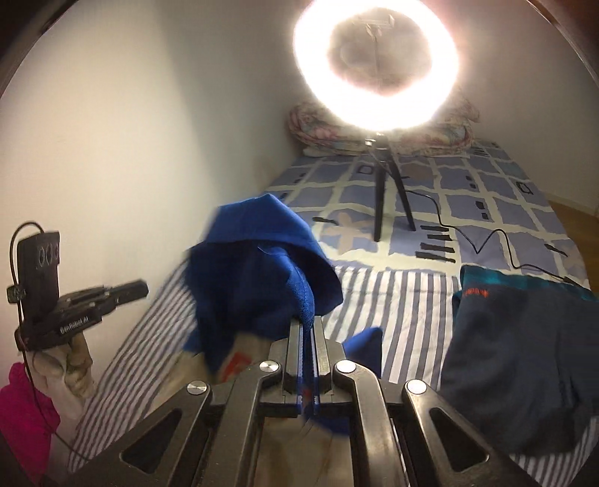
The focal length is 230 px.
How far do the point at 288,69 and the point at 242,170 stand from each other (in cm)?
61.5

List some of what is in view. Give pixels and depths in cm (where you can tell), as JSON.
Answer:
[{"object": "folded quilt", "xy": [442, 139], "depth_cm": 61.6}, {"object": "tripod", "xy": [379, 194], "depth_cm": 41.5}, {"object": "wooden floor", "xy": [575, 214]}, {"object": "lit ring light", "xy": [374, 56]}]

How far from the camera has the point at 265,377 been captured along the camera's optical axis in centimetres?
6.8

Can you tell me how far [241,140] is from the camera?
0.69 metres

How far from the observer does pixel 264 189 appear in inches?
32.54

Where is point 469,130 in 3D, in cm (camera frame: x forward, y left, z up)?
(55.3, -59.7, 45.4)

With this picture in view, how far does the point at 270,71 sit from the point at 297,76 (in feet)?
0.73

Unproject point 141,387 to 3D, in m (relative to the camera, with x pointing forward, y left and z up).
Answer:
(0.294, 0.286, -0.231)

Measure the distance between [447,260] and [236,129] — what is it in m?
0.71

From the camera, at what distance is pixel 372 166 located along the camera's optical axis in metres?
0.69

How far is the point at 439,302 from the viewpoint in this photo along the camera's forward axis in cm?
28.9

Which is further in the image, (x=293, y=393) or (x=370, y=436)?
(x=293, y=393)

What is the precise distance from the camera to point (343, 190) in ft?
2.02

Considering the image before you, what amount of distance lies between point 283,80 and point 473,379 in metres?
1.15

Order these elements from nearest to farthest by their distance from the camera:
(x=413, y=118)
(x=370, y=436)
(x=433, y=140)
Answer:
(x=370, y=436) < (x=413, y=118) < (x=433, y=140)

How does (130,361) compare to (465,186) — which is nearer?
(130,361)

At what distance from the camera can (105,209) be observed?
1.158 feet

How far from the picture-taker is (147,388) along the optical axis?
0.954ft
